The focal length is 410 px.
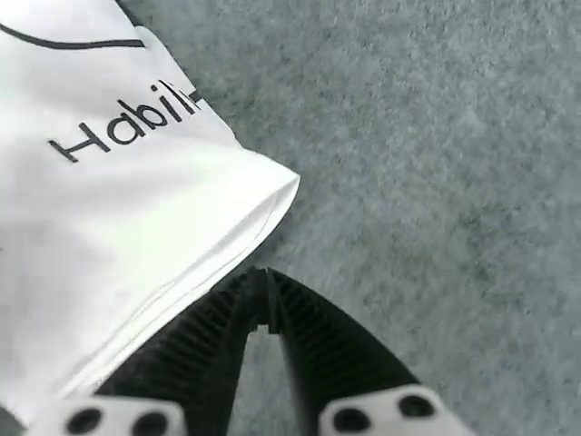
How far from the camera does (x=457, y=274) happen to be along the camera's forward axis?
0.765ft

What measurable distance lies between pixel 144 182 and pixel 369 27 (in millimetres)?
130

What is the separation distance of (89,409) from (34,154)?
111 mm

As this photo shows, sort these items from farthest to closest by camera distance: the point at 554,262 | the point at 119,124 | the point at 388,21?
1. the point at 554,262
2. the point at 388,21
3. the point at 119,124

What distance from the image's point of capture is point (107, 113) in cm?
16.0

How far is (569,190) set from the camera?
0.237 metres

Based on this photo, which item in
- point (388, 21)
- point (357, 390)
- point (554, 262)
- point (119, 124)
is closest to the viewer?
point (357, 390)

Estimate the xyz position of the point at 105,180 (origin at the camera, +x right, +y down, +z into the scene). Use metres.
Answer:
(-0.068, -0.012, 0.156)

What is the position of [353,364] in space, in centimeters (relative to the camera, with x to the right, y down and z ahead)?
(1.5, 3.3, 8.8)

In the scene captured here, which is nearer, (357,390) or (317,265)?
(357,390)

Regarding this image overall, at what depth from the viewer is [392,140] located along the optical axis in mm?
213

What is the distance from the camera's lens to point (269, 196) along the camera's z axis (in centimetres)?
17.9

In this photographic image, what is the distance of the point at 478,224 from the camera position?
9.06 inches

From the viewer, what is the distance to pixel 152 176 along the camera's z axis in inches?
6.36

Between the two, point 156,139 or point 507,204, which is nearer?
point 156,139

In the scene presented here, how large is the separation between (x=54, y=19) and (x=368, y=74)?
0.139 metres

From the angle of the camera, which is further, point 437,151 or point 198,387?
point 437,151

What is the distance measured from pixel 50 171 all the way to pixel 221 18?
100 mm

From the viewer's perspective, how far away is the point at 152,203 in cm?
16.3

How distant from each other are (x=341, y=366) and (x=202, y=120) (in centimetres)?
12.4

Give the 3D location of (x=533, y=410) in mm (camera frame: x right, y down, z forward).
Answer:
(157, 125, 260)

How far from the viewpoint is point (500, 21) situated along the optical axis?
21.3 cm

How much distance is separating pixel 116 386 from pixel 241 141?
5.44 inches
